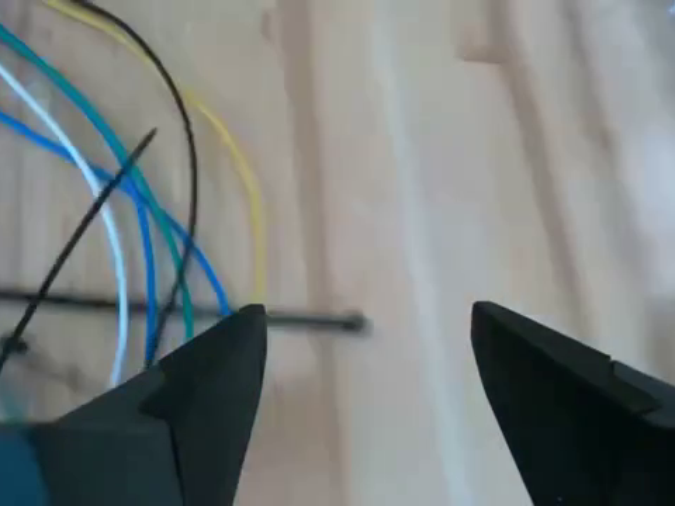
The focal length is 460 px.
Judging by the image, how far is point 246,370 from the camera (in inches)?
3.32

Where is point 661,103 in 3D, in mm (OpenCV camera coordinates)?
(187, -86, 263)

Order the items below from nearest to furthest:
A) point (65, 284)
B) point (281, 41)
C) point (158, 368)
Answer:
point (158, 368), point (65, 284), point (281, 41)

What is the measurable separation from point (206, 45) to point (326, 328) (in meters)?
0.12

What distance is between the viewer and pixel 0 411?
0.13 m

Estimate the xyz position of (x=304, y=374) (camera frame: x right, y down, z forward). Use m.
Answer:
(-0.012, 0.044, 0.164)

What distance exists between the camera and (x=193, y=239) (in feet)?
0.53

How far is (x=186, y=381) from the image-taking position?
0.217 feet

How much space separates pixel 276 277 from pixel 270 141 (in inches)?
2.20

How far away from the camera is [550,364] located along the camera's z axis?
76 millimetres

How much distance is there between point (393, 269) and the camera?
186 millimetres

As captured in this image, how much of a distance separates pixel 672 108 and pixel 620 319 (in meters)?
0.14

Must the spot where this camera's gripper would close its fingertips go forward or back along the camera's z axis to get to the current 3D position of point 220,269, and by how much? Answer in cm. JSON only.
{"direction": "forward", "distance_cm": 5.4}

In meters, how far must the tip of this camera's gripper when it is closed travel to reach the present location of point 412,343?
0.08

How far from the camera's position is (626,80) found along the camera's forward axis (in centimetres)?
25.9

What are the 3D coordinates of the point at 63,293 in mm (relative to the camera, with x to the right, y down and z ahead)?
(-90, 13, 146)

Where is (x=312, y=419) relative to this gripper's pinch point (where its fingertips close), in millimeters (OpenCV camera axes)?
(-17, 41, 52)

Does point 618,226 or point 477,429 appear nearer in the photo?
point 477,429

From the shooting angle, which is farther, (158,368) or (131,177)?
(131,177)

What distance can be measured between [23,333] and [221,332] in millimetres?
95

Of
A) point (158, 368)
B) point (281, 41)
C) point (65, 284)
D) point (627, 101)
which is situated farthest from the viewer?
point (627, 101)

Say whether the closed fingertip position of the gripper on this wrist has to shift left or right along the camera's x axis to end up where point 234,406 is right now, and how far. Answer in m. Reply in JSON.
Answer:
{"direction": "left", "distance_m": 0.026}

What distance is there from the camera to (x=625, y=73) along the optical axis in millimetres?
260

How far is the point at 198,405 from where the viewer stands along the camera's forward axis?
6.3cm

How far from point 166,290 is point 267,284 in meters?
0.04

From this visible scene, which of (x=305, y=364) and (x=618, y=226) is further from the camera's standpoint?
(x=618, y=226)
